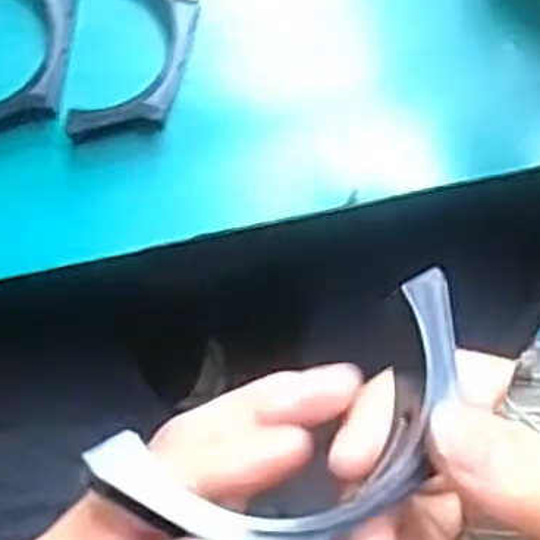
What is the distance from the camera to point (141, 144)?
399 millimetres

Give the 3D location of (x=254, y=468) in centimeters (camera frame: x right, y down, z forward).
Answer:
(-0.3, 4.2, 18.9)

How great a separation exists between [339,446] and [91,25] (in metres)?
0.264

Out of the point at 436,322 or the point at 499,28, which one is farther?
the point at 499,28

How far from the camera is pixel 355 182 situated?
40.2 cm

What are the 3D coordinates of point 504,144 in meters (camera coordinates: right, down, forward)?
(0.103, -0.055, 0.394)

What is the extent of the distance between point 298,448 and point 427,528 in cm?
5.3

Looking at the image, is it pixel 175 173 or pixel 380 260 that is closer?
pixel 175 173

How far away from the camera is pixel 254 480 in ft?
0.619

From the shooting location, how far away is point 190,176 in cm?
40.4

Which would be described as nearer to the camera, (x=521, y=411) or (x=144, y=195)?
(x=521, y=411)

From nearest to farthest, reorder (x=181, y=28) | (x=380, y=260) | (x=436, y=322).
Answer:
(x=436, y=322)
(x=181, y=28)
(x=380, y=260)

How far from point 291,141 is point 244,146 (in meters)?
0.022

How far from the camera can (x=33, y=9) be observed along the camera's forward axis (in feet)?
1.285

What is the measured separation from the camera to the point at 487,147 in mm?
395

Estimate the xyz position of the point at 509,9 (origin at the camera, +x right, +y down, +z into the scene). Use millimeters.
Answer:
(110, -120, 410)

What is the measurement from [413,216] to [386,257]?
3.2 cm

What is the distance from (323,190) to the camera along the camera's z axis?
40.2cm

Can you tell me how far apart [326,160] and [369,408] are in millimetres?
208

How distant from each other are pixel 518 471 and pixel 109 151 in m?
0.262

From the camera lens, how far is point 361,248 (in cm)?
57.4

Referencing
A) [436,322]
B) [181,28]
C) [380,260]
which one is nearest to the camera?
[436,322]

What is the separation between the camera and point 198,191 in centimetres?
40.5
